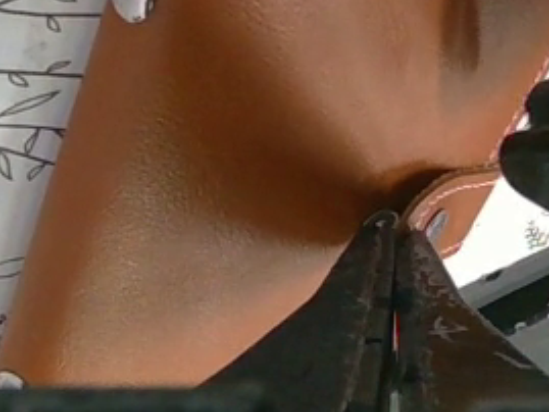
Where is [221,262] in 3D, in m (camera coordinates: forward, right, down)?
(0.141, -0.008, 0.008)

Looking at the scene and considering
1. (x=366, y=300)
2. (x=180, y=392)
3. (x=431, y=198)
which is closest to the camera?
(x=180, y=392)

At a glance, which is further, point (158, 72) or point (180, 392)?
point (158, 72)

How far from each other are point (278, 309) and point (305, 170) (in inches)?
1.24

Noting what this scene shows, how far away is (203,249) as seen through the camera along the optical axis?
13.7cm

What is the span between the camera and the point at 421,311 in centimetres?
10.2

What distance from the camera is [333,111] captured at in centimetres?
12.7

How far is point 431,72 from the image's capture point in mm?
129

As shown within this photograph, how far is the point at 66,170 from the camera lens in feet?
0.42

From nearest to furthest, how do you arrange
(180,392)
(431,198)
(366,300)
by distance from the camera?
(180,392) → (366,300) → (431,198)

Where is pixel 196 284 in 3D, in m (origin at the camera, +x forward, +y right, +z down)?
(0.143, -0.011, 0.012)

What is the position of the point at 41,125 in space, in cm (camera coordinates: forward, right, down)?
(12.9, -3.2, -1.2)

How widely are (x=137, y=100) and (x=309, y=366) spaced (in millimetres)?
46

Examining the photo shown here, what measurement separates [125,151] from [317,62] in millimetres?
28

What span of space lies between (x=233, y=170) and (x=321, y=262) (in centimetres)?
3.0

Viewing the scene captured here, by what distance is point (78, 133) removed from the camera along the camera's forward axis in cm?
12.4

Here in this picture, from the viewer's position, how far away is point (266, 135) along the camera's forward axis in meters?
0.13

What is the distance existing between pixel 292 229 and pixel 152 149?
0.03 metres

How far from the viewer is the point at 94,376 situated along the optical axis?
0.486ft

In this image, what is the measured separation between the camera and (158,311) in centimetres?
14.3
